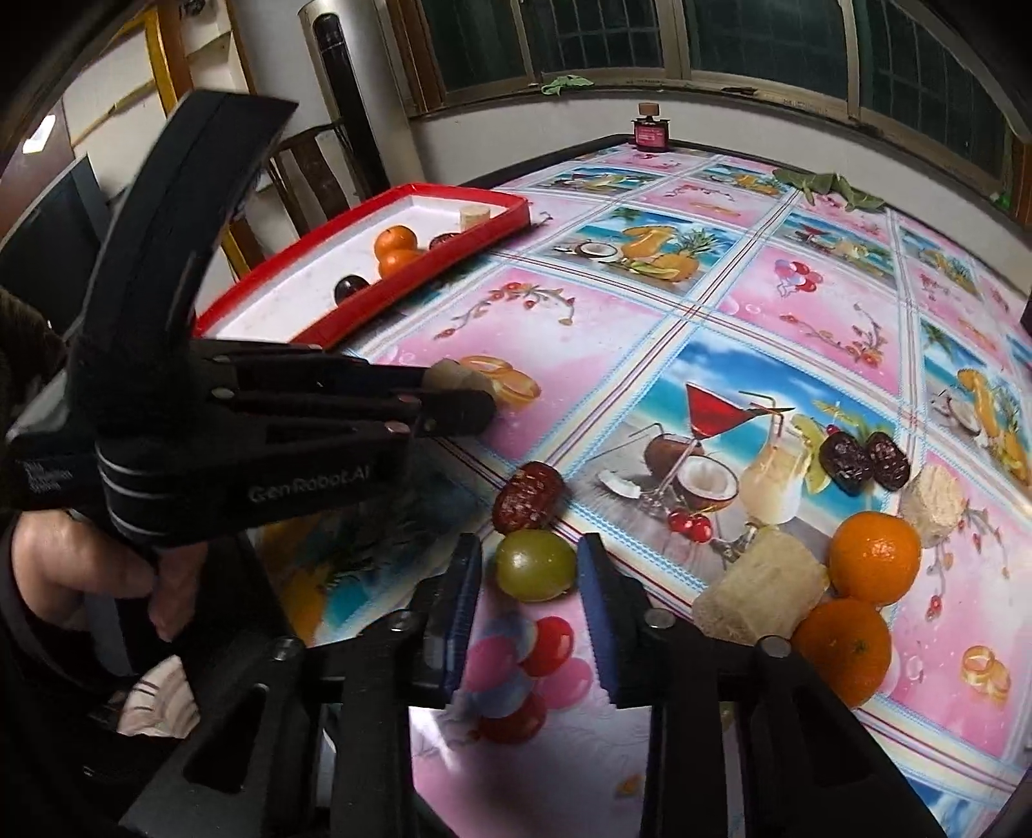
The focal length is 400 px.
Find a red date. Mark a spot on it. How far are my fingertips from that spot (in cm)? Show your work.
Where the fingertips would meet: at (529, 552), depth ≈ 12.9 cm
Red date: at (524, 505), depth ≈ 13.3 cm
Ahead = object depth - fingertip depth = 13.3 - 12.9 = 0.4 cm
Right of the fingertips ≈ -0.2 cm
Down from the fingertips ≈ -1.6 cm
Straight-line distance = sqrt(ahead^2 + right^2 + down^2) = sqrt(0.4^2 + (-0.2)^2 + (-1.6)^2) = 1.7 cm
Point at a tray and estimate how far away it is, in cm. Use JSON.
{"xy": [284, 301], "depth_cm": 30.8}
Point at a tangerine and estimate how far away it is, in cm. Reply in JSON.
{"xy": [836, 650], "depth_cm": 7.2}
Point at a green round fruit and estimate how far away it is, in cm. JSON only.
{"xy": [535, 565], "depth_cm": 11.6}
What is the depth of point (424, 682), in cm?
6.5
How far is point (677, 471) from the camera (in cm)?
14.8
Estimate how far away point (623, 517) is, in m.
0.141
